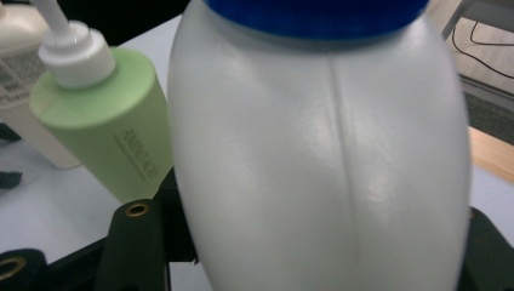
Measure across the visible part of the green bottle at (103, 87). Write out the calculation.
Real size ≈ 7.6 cm
Edges: (56, 135), (138, 53)
Apparent size = sqrt((138 - 56)^2 + (135 - 53)^2) = 116 px
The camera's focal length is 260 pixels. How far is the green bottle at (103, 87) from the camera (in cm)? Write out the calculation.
Distance from the camera = focal length * real size / apparent size = 260 * 7.6 / 116 = 17.0 cm
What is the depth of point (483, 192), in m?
0.322
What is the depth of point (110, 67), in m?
0.163
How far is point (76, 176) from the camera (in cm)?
33.7
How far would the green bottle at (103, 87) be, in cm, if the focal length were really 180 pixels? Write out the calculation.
Distance from the camera = focal length * real size / apparent size = 180 * 7.6 / 116 = 11.8 cm
